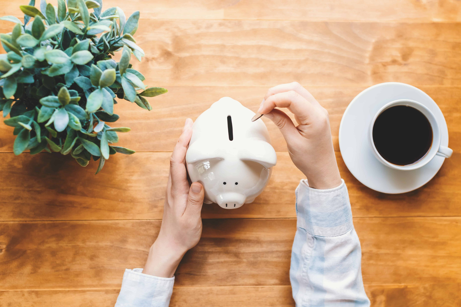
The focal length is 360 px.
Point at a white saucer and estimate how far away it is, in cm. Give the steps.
Pixel: (362, 146)
Endpoints: (375, 85), (393, 193)
Size in the image = sqrt((393 - 375)**2 + (193 - 85)**2) = 109 px
Real size ~ 15.8 cm
Distance = focal length * real size / size in the image = 360 * 15.8 / 109 = 52.2 cm
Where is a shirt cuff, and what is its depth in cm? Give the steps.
Pixel: (323, 210)
Endpoints: (294, 192), (352, 224)
Size in the image = sqrt((352 - 294)**2 + (224 - 192)**2) = 66 px
Real size ~ 8.6 cm
Distance = focal length * real size / size in the image = 360 * 8.6 / 66 = 46.9 cm
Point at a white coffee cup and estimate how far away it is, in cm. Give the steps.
Pixel: (435, 136)
Endpoints: (376, 113), (449, 157)
Size in the image = sqrt((449 - 376)**2 + (157 - 113)**2) = 85 px
Real size ~ 11.3 cm
Distance = focal length * real size / size in the image = 360 * 11.3 / 85 = 47.9 cm
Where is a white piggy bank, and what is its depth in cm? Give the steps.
Pixel: (230, 154)
Endpoints: (223, 97), (236, 207)
Size in the image = sqrt((236 - 223)**2 + (207 - 97)**2) = 111 px
Real size ~ 12.7 cm
Distance = focal length * real size / size in the image = 360 * 12.7 / 111 = 41.2 cm
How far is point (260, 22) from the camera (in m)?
0.542
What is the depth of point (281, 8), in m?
0.544
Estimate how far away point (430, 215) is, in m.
0.554
